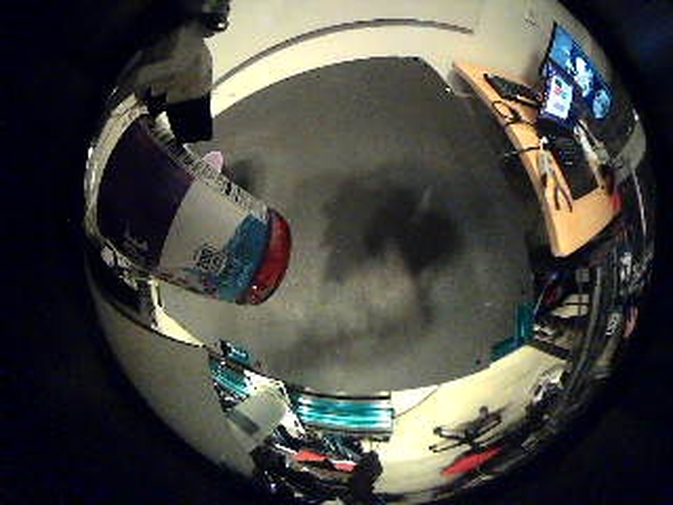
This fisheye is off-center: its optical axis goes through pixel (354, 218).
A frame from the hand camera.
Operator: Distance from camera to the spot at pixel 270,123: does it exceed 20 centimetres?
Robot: Yes.
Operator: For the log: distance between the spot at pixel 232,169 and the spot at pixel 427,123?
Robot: 48.4 centimetres.
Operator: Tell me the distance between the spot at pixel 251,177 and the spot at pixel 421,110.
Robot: 40.6 centimetres.
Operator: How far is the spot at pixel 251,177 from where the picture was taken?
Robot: 30.3 centimetres.
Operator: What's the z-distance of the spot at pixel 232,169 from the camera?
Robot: 32.9 centimetres.
